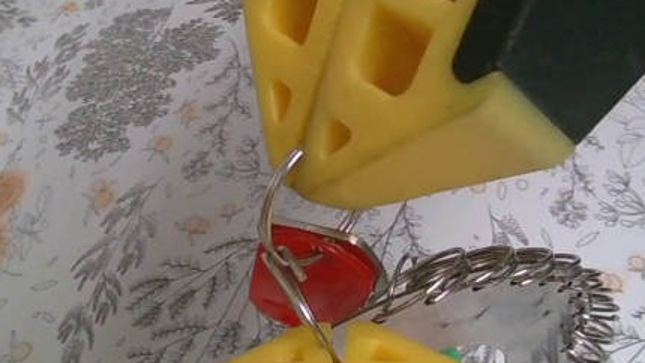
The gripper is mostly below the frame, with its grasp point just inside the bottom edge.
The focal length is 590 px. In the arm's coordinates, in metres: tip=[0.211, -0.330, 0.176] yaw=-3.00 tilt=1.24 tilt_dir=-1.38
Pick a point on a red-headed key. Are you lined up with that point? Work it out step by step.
Red-headed key: pixel (320, 281)
Going straight down, the gripper lands: below the picture
Error right in the picture ~ -0.005 m
Error up in the picture ~ 0.020 m
Picture right, in the arm's axes = (cos(yaw), sin(yaw)) = (cos(-3.00), sin(-3.00)) = (-0.990, -0.141)
Picture up, in the arm's axes = (-sin(yaw), cos(yaw)) = (0.141, -0.990)
Move = error right * picture right + error up * picture up = -0.005 * (-0.990, -0.141) + 0.020 * (0.141, -0.990) = (0.008, -0.019) m
Target = tip + move = (0.211, -0.330) + (0.008, -0.019) = (0.219, -0.349) m
Length of the move = sqrt(0.008**2 + (-0.019)**2) = 0.021 m
Lined up (within 0.02 m)? 0.021 >= 0.02, so no
